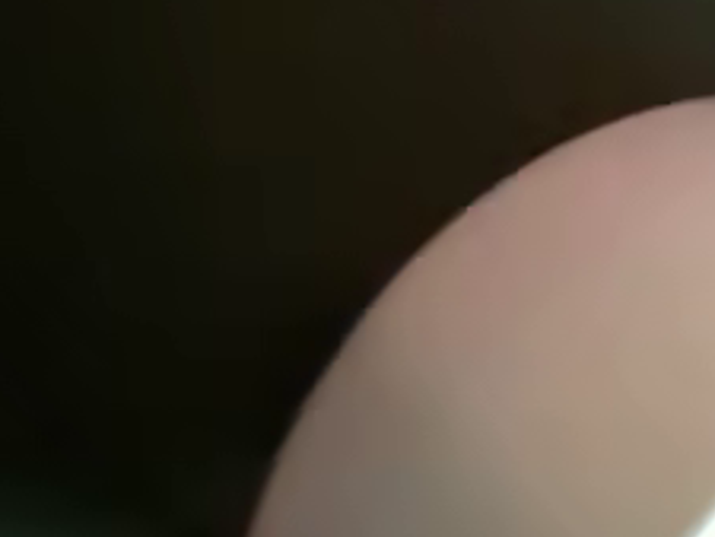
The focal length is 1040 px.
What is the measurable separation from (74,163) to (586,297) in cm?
4.0

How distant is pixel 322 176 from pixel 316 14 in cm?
1.5

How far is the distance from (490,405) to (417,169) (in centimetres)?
3.1

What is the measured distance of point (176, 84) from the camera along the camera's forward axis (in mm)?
82

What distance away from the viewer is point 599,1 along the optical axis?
3.94 inches

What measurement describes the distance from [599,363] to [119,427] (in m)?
0.045

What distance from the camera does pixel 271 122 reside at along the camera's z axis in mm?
87

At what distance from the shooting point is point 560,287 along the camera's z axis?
0.249 ft

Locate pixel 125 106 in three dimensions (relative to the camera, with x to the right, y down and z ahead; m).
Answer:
(-0.018, -0.013, 0.080)

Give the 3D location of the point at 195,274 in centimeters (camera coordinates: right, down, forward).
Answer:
(-1.4, 0.0, 9.0)

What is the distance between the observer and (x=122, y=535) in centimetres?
9.9

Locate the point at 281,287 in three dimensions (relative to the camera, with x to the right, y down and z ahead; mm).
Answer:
(-7, 2, 96)

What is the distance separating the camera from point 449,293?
85mm

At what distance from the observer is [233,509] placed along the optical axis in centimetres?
10.4

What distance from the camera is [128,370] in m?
0.091

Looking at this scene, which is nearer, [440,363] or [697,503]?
[697,503]

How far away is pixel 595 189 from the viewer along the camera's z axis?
0.083 meters

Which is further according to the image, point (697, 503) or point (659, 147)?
point (659, 147)
